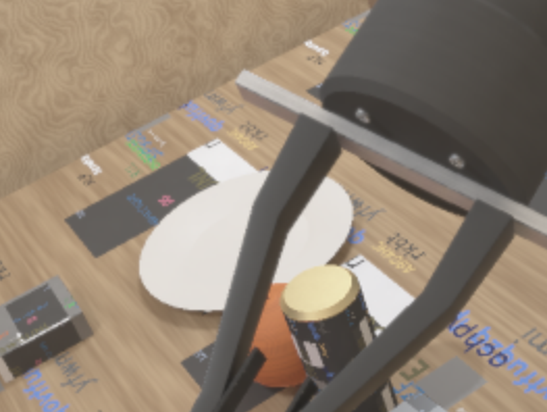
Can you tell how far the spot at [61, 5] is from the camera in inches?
46.9 in
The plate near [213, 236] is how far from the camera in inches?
40.7 in
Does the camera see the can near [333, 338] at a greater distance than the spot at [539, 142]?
yep
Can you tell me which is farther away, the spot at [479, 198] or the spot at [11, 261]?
the spot at [11, 261]
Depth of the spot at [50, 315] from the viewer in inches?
38.1 in
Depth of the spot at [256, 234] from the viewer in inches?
14.0 in
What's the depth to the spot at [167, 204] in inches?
43.6 in
